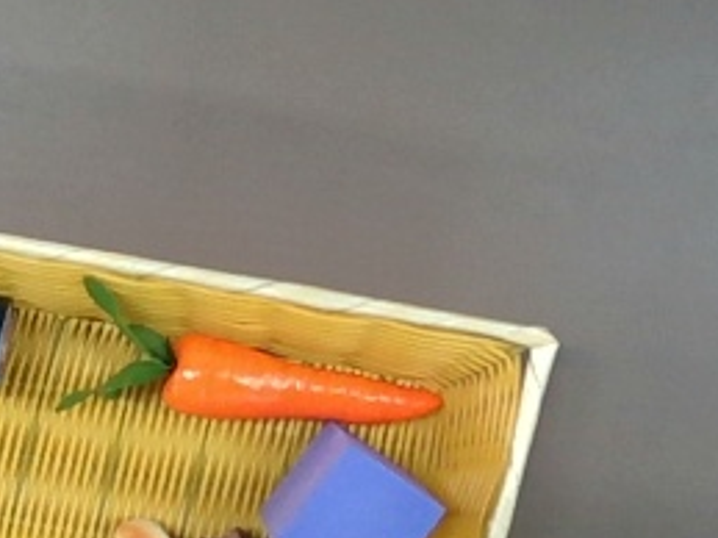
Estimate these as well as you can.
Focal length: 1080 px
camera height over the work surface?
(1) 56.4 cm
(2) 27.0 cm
(1) 56.4 cm
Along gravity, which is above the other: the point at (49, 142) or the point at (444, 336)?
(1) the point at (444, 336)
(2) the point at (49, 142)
(1) the point at (444, 336)
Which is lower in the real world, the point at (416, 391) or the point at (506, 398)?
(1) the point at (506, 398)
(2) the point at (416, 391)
(2) the point at (416, 391)
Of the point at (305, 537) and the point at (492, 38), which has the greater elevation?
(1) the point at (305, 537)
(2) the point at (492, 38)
(1) the point at (305, 537)
